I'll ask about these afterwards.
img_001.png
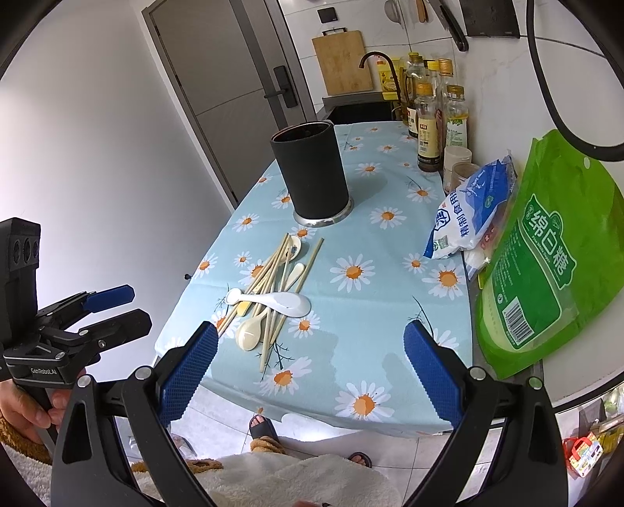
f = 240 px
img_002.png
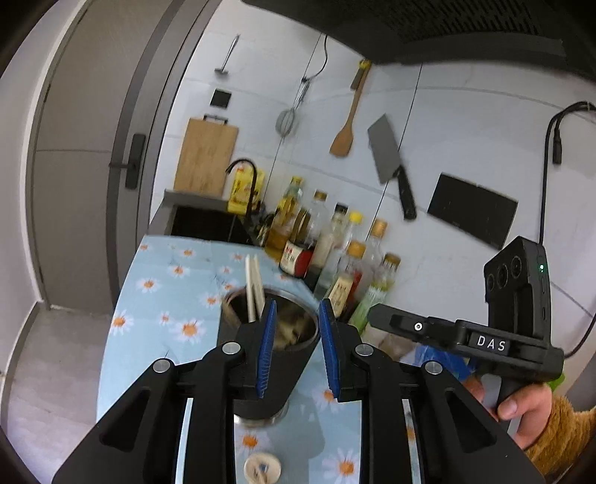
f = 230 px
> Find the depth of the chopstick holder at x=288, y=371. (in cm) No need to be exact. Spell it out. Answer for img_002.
Twenty centimetres
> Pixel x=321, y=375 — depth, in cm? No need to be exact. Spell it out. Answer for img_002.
Thirty-six centimetres
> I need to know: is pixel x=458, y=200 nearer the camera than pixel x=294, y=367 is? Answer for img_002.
No
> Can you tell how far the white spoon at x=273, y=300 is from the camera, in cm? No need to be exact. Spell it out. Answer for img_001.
Thirty-two centimetres
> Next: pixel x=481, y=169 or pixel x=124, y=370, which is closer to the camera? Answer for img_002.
Pixel x=124, y=370
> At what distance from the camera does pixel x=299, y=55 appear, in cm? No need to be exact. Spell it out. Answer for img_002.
Ninety-two centimetres
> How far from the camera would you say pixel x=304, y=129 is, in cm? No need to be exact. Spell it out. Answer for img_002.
Ninety centimetres
